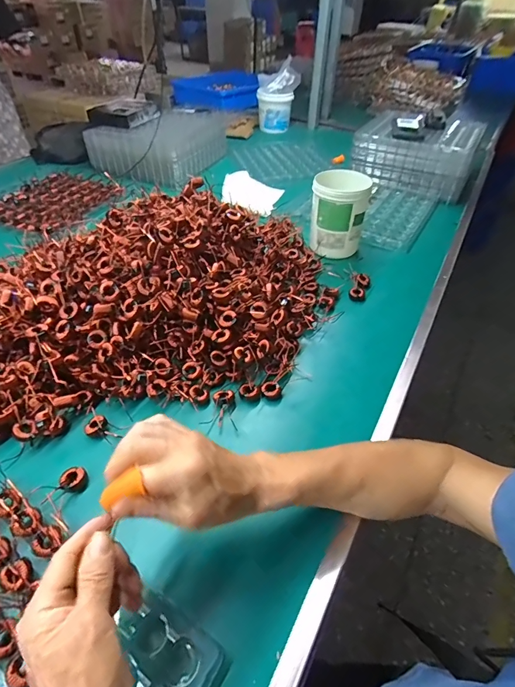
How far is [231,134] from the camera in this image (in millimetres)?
1310

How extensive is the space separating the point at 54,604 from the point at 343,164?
1.120 meters

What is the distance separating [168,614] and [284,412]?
0.246m

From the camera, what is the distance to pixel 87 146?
101.8 cm

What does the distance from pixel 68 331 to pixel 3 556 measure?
25.4 centimetres

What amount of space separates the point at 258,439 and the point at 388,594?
2.549 ft

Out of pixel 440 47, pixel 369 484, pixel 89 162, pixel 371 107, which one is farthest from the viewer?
pixel 440 47

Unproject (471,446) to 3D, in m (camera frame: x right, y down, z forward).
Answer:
(0.749, 0.358, 1.323)

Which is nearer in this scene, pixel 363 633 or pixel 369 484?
pixel 369 484

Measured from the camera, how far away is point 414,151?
898 mm

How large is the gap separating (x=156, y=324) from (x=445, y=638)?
1.009m

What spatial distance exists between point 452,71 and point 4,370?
2.217m

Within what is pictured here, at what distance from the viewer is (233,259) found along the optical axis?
1.852 ft

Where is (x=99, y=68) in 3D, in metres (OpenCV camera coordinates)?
(-0.586, -1.017, 1.404)

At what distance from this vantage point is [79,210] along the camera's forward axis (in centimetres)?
85.1

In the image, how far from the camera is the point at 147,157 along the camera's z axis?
0.967 metres

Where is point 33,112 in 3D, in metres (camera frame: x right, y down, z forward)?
(-1.028, -1.060, 1.737)

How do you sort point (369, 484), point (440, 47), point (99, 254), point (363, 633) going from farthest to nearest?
point (440, 47), point (363, 633), point (99, 254), point (369, 484)

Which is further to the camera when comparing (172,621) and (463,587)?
(463,587)

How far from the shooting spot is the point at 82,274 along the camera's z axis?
520mm

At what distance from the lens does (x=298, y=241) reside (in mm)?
772

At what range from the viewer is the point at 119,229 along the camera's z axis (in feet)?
1.848

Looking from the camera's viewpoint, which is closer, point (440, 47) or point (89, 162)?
point (89, 162)
